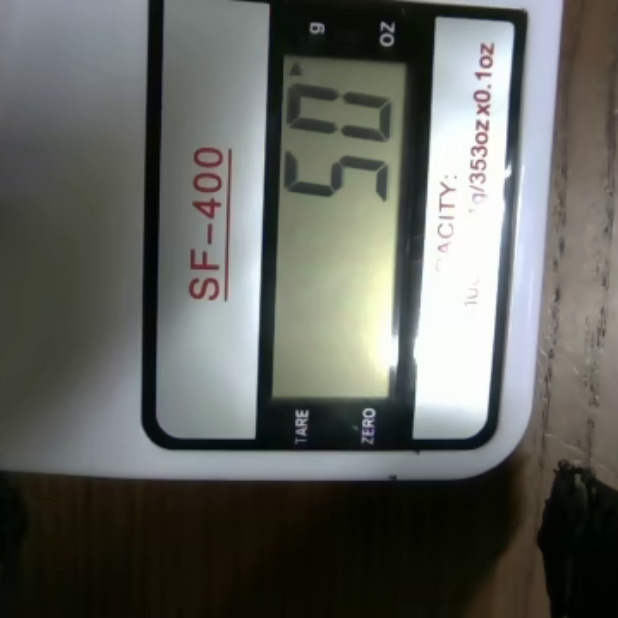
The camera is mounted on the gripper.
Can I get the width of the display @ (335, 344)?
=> Approximately 1.9 cm
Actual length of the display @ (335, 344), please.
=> Approximately 5.2 cm
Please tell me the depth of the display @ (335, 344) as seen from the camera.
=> Approximately 8.8 cm
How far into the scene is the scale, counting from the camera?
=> Approximately 8.7 cm
